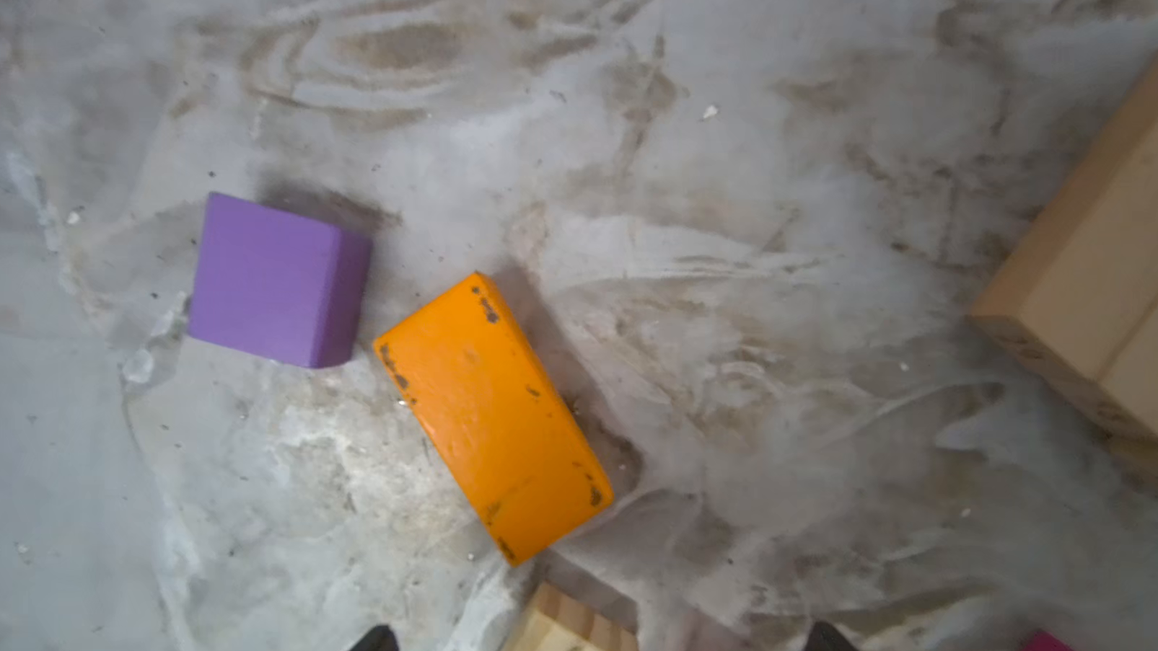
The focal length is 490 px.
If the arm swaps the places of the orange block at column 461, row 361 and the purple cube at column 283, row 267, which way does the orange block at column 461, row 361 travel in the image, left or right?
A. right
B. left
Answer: B.
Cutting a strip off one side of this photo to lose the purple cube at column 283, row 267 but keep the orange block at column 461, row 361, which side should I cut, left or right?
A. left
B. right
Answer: A.
